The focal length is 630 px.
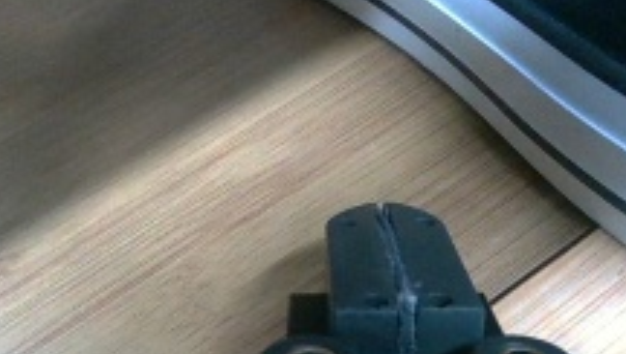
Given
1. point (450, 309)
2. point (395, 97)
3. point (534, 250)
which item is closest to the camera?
point (450, 309)

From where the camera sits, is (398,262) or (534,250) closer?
(398,262)

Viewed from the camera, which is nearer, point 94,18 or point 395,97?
point 395,97

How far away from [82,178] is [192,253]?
0.033 metres

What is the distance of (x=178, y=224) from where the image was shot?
0.128 m

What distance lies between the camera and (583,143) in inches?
4.34

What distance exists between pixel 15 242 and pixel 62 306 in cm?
2.0

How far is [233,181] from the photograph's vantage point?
13.1 centimetres

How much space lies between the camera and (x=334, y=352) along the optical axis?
70 millimetres

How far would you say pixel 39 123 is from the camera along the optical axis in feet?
0.483

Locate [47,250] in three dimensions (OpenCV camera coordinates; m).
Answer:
(-0.054, 0.015, 0.128)

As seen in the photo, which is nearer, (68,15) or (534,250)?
(534,250)

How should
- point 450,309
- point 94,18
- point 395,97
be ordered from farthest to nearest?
point 94,18
point 395,97
point 450,309

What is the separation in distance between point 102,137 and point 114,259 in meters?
0.031

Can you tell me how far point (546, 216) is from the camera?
11.8 cm

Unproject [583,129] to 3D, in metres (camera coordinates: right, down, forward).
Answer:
(0.047, -0.008, 0.109)

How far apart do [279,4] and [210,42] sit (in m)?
0.019

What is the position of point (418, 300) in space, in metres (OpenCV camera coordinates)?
(0.013, 0.015, 0.077)

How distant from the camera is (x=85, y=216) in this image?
0.132 meters

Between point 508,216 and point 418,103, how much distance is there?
0.105 ft

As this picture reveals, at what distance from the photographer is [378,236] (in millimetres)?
92

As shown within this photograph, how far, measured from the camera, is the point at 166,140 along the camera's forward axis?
0.457 feet
